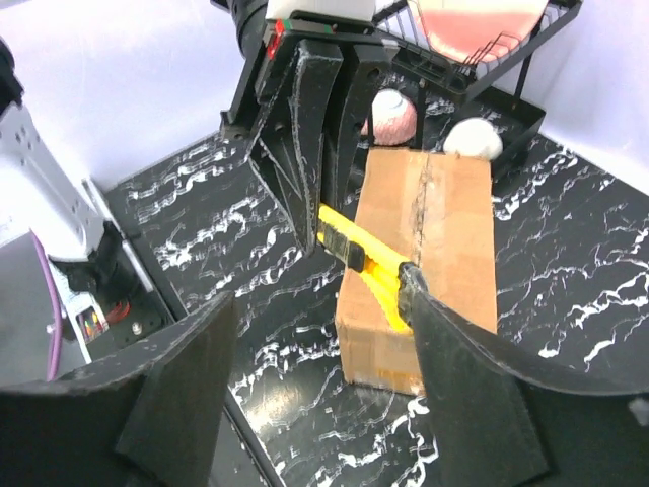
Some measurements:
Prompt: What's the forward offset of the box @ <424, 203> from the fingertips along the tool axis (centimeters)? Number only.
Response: 24.6

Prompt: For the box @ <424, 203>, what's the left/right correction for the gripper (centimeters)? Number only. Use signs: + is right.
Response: 11.1

